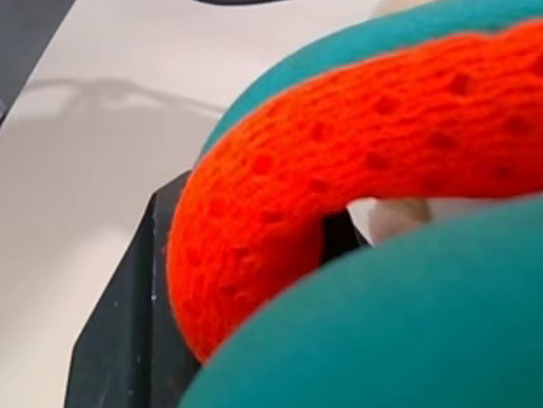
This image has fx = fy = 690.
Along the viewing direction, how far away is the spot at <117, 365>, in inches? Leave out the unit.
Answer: 2.5
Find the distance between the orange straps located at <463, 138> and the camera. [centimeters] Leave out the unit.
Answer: 5.5
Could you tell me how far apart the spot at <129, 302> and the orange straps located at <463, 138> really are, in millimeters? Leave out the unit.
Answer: 34
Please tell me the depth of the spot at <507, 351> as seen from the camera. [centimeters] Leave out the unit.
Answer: 4.8
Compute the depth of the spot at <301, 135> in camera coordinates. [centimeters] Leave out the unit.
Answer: 5.7
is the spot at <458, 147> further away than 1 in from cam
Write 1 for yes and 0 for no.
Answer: 1
